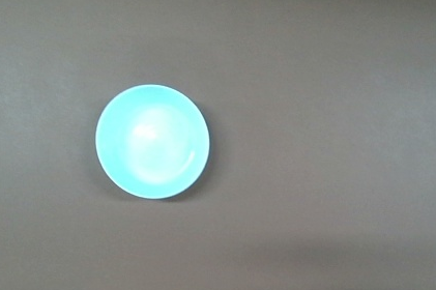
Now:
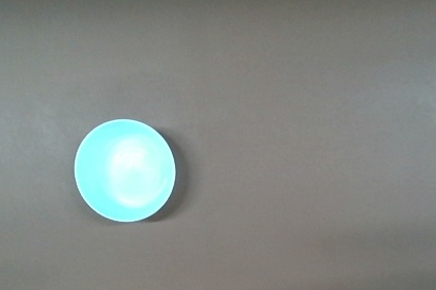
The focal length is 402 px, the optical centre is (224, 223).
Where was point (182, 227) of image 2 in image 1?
[203, 211]
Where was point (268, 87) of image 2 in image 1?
[313, 74]
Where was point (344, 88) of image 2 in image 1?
[388, 86]
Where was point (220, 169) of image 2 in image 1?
[251, 153]
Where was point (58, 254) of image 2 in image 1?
[60, 226]
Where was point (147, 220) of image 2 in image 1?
[169, 199]
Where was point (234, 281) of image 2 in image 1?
[250, 274]
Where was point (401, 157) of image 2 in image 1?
[434, 165]
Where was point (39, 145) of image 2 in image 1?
[53, 101]
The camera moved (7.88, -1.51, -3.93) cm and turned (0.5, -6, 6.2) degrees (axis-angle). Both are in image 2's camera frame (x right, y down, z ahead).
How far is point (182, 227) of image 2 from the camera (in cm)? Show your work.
Same point in image 1: (203, 211)
Lens distortion: small
With the camera's turn undone = (203, 211) rotated by (-0.5, 6, -6.2) degrees = (244, 215)
Shift in x = 244 - 182 = 62 px
Pixels from centre = 244 - 224 = 20 px
Depth = (focal length * move right - pixels from centre * move ahead) / shift = (402 * 7.88 - 20 * (-3.93)) / 62 = (3167.76 - (-78.6)) / 62 = 3246.36 / 62 = 52.4 cm
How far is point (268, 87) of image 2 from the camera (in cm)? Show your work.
Same point in image 1: (313, 74)
Lens distortion: small
With the camera's turn undone = (313, 74) rotated by (-0.5, 6, -6.2) degrees = (341, 63)
Shift in x = 341 - 268 = 73 px
Pixels from centre = 341 - 224 = 117 px
Depth = (focal length * move right - pixels from centre * move ahead) / shift = (402 * 7.88 - 117 * (-3.93)) / 73 = (3167.76 - (-459.81)) / 73 = 3627.57 / 73 = 49.7 cm
